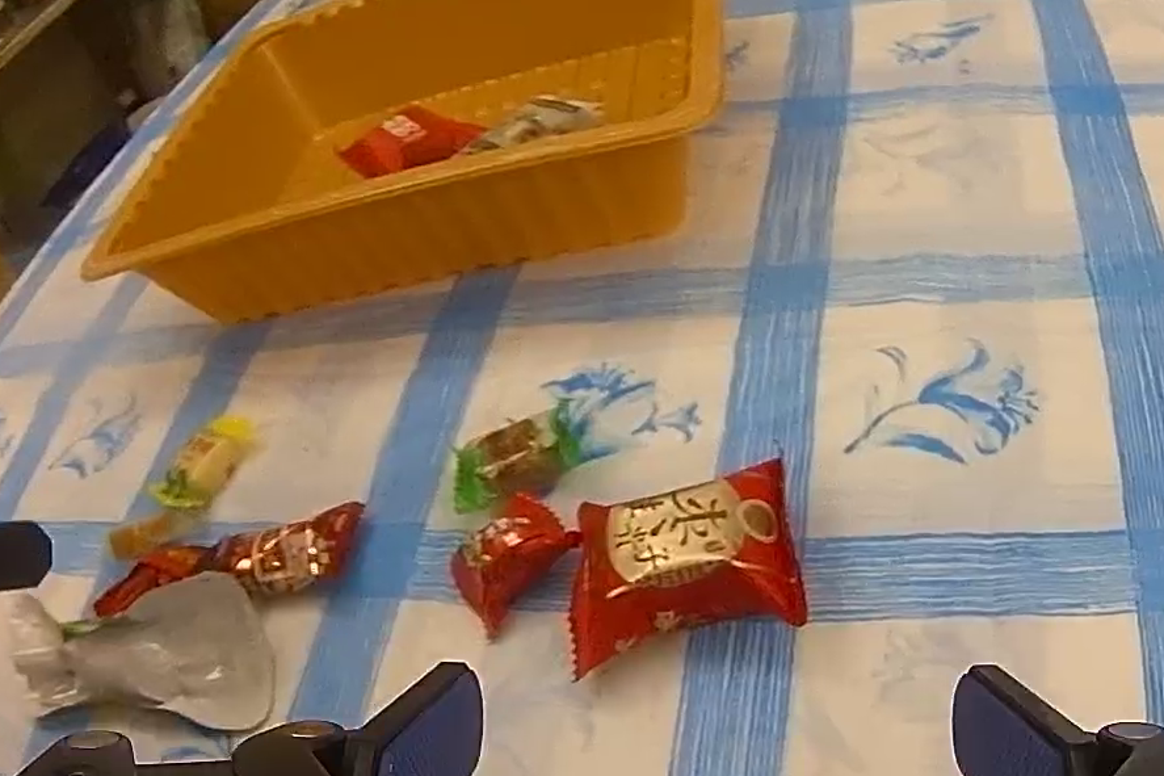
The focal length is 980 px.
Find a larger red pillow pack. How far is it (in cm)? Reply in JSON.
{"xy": [684, 563], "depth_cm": 23.9}
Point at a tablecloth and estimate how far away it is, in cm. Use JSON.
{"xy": [1154, 272], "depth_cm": 30.4}
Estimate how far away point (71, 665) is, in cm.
27.7
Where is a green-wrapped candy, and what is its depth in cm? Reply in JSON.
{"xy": [517, 453], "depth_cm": 29.6}
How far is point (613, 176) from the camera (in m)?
0.33
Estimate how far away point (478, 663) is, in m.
0.27
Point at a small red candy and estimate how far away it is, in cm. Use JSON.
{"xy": [503, 556], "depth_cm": 26.6}
